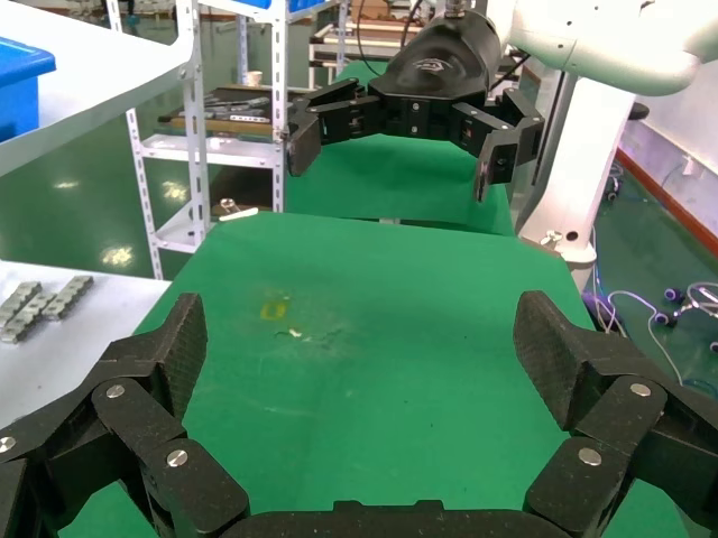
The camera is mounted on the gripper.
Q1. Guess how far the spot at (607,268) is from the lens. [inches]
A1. 109.0 in or so.

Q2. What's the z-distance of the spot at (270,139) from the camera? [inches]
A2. Depth: 63.4 in.

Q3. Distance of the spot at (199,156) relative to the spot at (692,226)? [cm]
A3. ~343.2 cm

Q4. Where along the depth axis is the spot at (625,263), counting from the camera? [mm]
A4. Maybe 2833 mm.

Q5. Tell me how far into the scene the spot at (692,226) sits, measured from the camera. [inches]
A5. 127.4 in or so.

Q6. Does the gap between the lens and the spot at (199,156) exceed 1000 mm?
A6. No.

